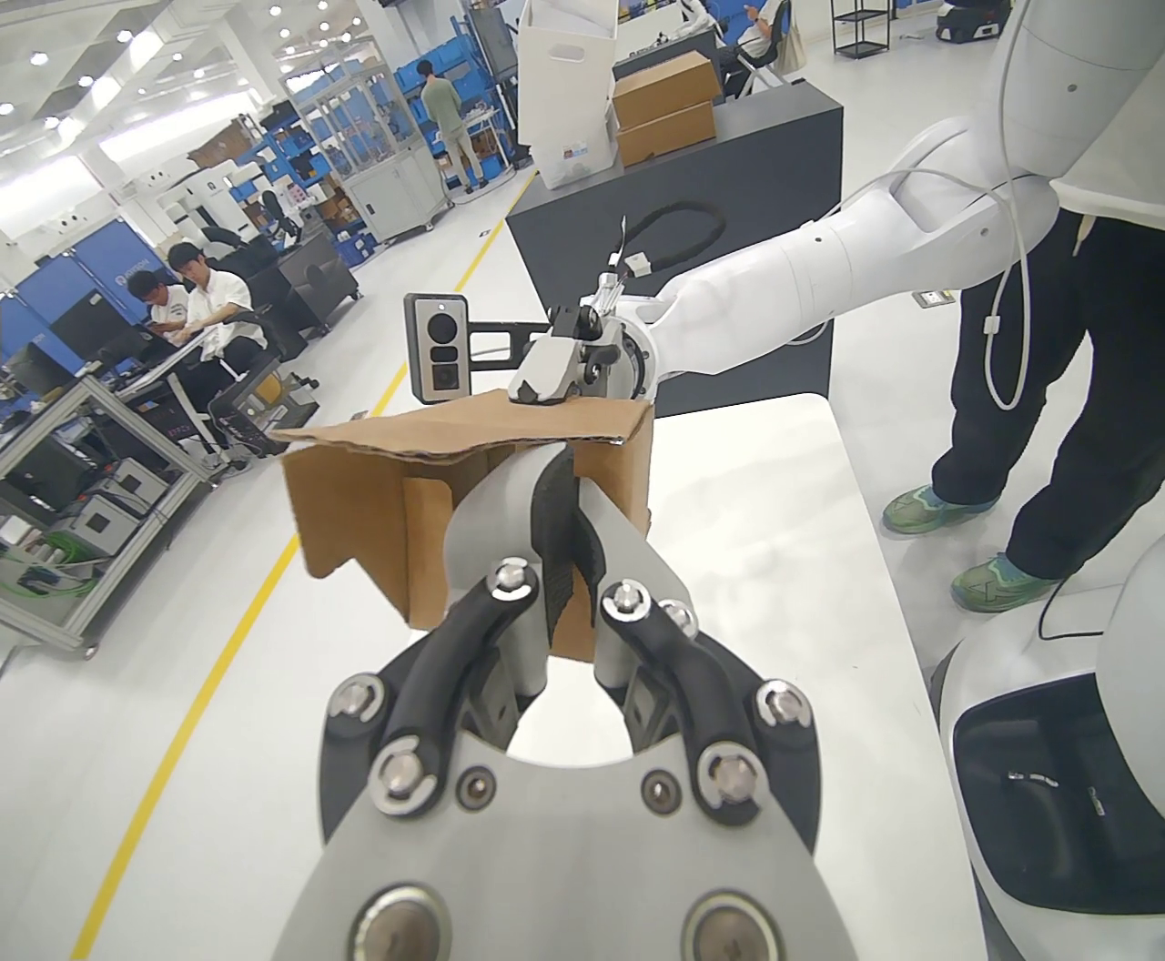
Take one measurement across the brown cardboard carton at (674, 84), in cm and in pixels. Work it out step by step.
Real size: about 21.4 cm
Edges: (613, 105), (716, 71)
Apparent size = sqrt((716 - 613)^2 + (105 - 71)^2) = 108 px
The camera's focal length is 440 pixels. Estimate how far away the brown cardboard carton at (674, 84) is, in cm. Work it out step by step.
Distance = focal length * real size / apparent size = 440 * 21.4 / 108 = 87.2 cm
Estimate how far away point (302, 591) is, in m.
1.77
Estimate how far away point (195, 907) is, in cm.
109.9
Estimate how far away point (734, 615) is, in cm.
47.6
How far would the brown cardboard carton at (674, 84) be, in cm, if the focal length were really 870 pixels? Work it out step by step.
Distance = focal length * real size / apparent size = 870 * 21.4 / 108 = 172.4 cm
